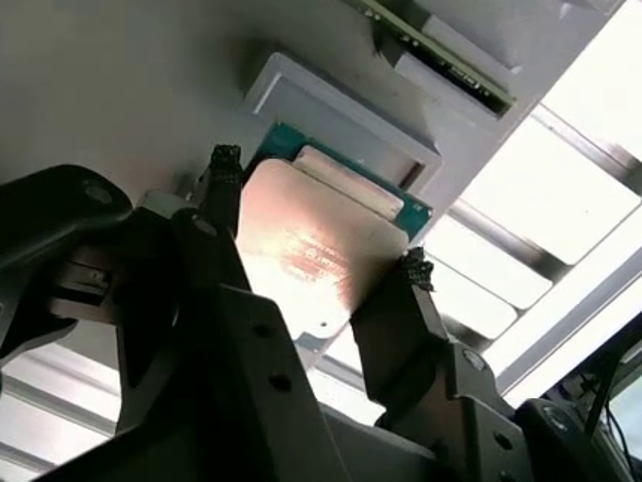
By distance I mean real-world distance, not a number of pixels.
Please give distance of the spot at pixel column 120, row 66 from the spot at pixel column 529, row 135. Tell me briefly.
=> Somewhere around 12.6 cm.
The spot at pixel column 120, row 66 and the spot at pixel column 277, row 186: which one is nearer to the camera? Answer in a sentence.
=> The spot at pixel column 277, row 186 is closer to the camera.
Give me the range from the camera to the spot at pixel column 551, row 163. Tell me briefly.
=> Roughly 19.9 cm from the viewpoint.
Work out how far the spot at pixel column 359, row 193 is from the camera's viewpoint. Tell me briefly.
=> 14.1 cm from the camera.
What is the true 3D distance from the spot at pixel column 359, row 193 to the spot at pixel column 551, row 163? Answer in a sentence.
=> The distance is about 8.8 cm.
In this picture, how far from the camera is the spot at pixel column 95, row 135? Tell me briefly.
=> About 17.7 cm.
